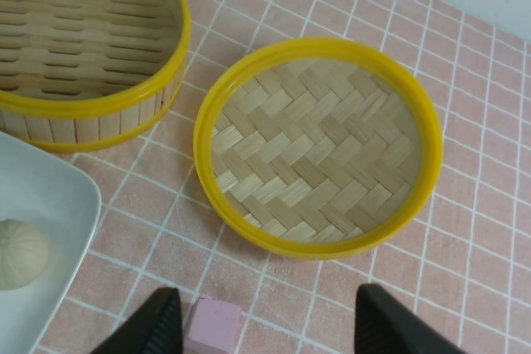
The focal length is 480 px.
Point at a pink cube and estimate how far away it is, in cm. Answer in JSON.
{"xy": [215, 316], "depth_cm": 36.0}
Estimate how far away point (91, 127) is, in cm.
40.0
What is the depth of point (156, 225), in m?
0.417
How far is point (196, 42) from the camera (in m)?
0.520
